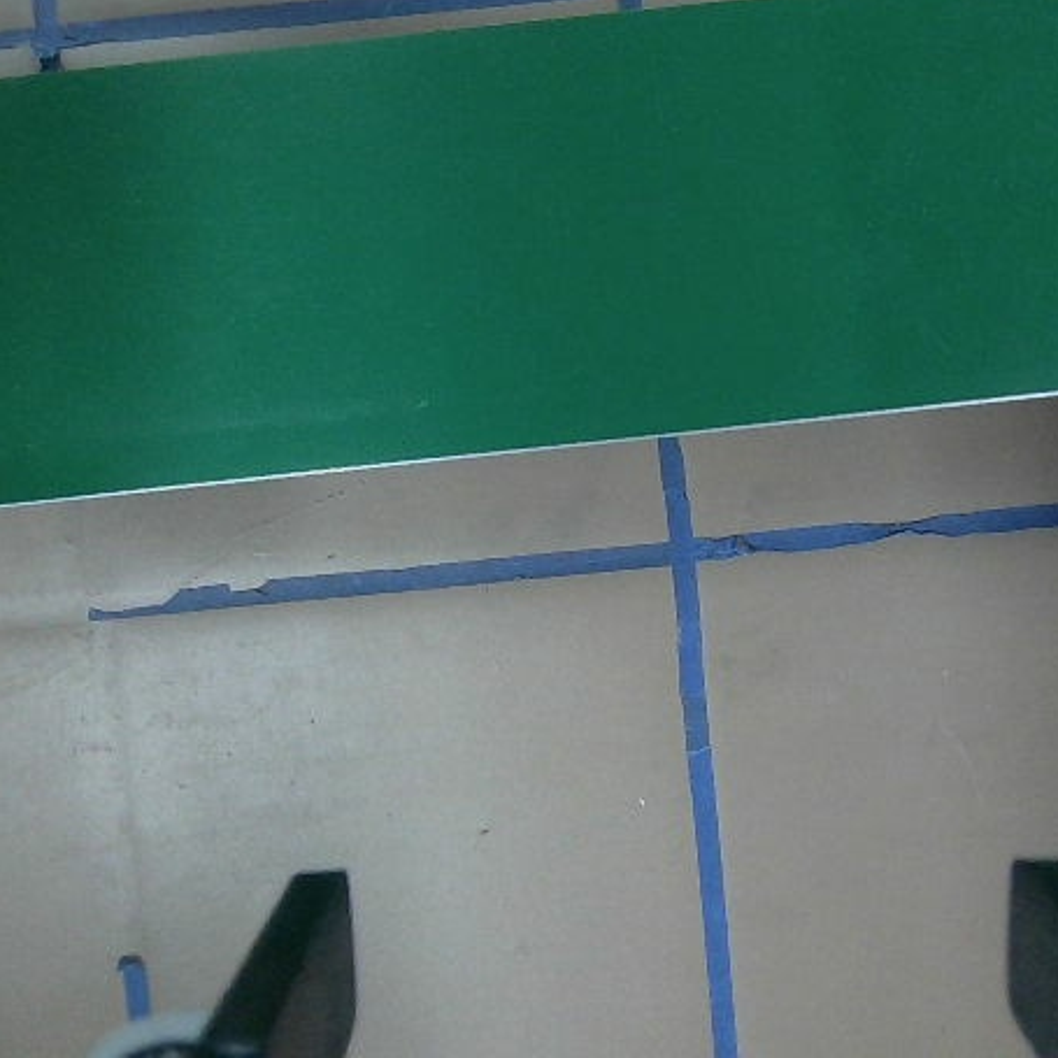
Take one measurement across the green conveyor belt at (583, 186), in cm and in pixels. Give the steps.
True size: about 14.8 cm
Endpoints: (566, 22), (610, 439)
Size in the image = sqrt((610 - 566)^2 + (439 - 22)^2) = 419 px
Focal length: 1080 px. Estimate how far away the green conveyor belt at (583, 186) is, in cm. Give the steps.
Distance = focal length * true size / size in the image = 1080 * 14.8 / 419 = 38.1 cm
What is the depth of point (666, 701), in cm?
45.7
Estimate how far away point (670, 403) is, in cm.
38.0
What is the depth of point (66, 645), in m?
0.454
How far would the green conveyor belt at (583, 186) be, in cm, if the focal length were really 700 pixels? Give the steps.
Distance = focal length * true size / size in the image = 700 * 14.8 / 419 = 24.7 cm
